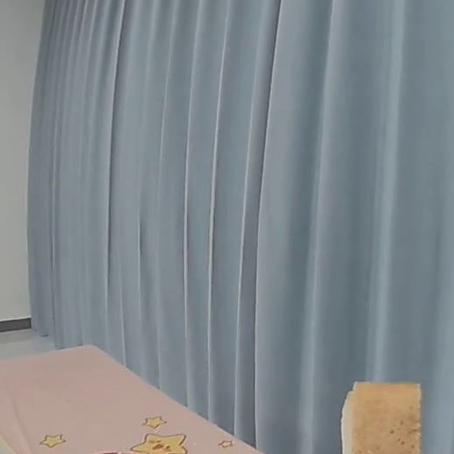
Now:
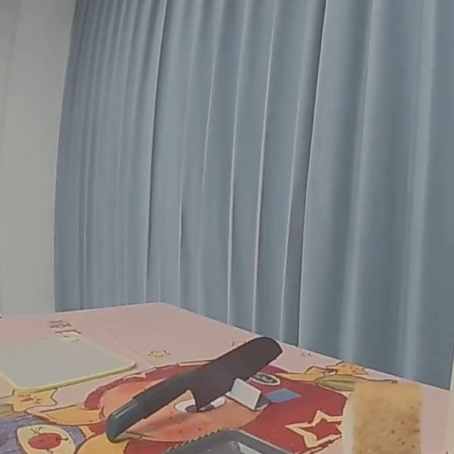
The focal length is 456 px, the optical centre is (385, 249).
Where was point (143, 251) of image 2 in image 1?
[105, 262]
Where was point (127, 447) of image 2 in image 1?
out of view
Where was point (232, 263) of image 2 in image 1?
[189, 283]
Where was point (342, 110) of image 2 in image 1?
[299, 115]
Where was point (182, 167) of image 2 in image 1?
[139, 174]
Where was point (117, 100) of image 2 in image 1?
[80, 98]
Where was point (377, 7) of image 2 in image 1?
out of view
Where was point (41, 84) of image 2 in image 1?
[11, 80]
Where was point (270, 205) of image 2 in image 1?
[225, 223]
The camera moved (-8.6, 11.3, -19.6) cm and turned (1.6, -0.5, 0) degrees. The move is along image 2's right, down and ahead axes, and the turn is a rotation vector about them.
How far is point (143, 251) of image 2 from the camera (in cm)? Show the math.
In image 1: (105, 262)
Lens distortion: too large to triangulate
Depth by eye: about 226.1 cm
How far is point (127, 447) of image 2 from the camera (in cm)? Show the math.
In image 1: out of view, so can't triangulate
Depth by eye: about 42.0 cm
